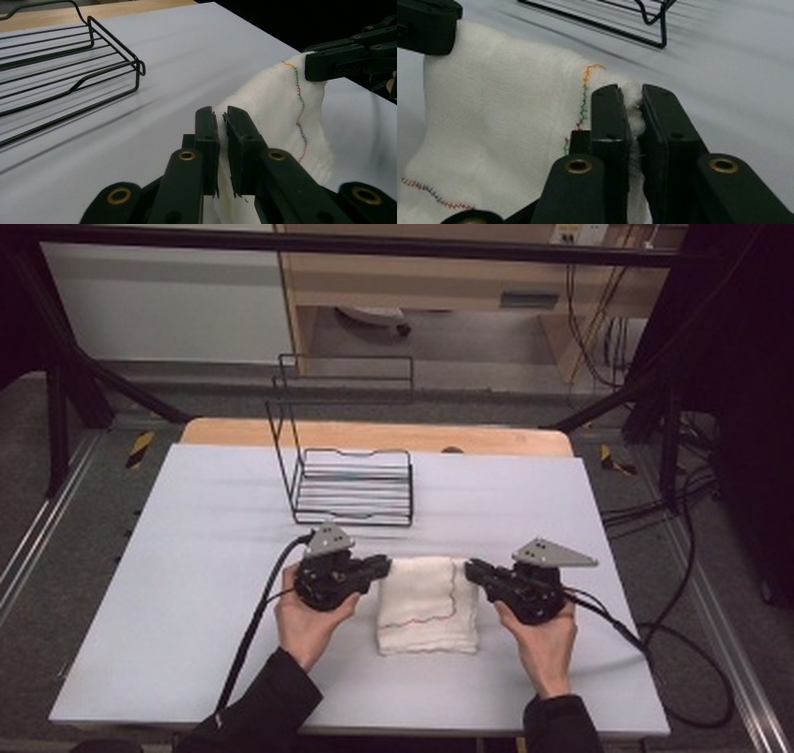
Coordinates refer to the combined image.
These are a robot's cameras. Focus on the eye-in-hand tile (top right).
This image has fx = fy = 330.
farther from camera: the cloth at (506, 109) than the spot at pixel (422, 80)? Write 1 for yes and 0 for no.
0
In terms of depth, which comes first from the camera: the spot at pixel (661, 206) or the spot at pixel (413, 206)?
The spot at pixel (661, 206) is the nearer one.
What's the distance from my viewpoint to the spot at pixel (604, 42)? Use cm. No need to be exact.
It's about 30 centimeters away.
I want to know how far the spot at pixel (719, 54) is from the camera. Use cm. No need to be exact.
Roughly 26 centimeters.
